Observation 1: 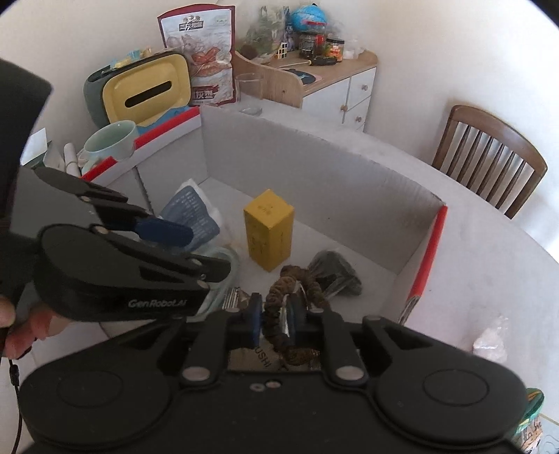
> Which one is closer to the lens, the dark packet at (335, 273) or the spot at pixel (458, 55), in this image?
The dark packet at (335, 273).
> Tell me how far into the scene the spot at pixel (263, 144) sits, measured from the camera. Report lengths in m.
0.254 m.
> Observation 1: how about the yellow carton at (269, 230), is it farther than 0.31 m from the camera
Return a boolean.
False
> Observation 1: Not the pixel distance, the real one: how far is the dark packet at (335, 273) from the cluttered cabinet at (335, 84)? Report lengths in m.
0.593 m.
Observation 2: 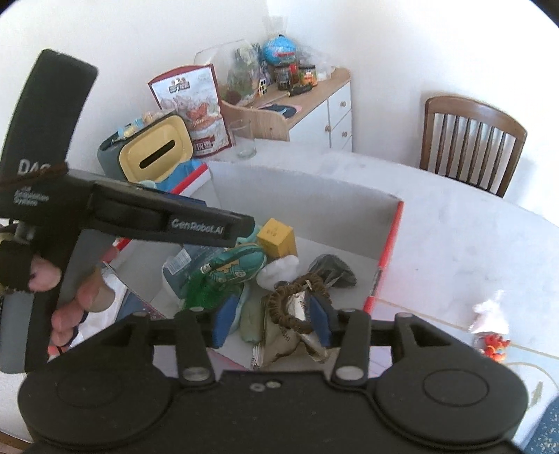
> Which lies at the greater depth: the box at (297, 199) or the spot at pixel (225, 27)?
The spot at pixel (225, 27).
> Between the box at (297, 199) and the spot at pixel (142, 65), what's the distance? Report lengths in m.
0.609 m.
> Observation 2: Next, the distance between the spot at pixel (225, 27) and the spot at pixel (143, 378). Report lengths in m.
1.038 m.
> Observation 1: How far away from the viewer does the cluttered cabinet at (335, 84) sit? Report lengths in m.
0.595 m.
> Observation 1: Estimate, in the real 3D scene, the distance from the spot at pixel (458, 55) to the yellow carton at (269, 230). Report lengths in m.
0.989 m.
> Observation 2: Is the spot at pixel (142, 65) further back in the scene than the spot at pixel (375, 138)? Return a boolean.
False
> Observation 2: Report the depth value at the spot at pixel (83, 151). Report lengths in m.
0.489 m.
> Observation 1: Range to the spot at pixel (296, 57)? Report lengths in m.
0.717 m.
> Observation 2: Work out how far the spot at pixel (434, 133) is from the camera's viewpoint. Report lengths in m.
0.824 m.
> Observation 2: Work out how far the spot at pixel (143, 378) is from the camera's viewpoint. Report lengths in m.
0.050 m.
